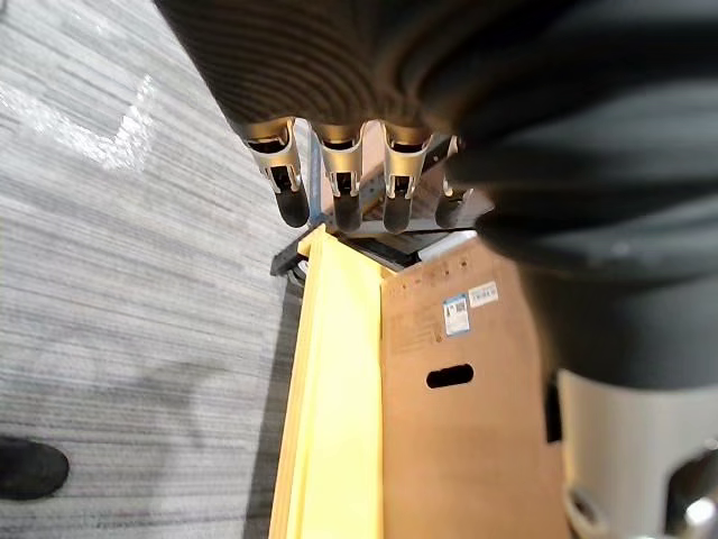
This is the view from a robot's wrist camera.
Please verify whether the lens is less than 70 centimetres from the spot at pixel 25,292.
Yes
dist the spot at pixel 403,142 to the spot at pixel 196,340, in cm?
58.7 centimetres
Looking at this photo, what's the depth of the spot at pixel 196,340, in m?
0.592 metres
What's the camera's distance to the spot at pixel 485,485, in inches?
15.4 inches
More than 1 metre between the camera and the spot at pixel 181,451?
No
